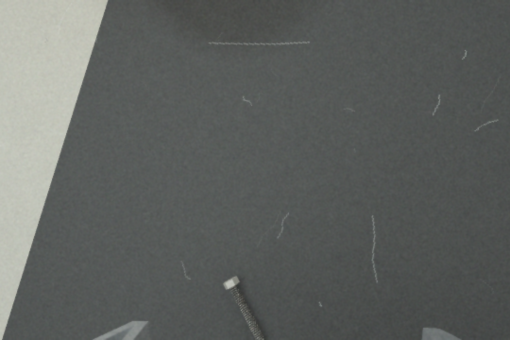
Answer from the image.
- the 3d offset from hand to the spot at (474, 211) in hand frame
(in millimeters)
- Right 87 mm, up 10 mm and forward 75 mm.
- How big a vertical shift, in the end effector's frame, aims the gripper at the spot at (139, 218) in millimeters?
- Up 4 mm.
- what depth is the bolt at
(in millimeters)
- ~165 mm.
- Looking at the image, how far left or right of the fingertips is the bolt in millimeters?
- Left 18 mm.
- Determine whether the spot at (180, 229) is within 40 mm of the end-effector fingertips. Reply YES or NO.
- NO.
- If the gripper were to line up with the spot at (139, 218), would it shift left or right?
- Left.
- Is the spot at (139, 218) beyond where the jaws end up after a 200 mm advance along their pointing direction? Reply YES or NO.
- NO.
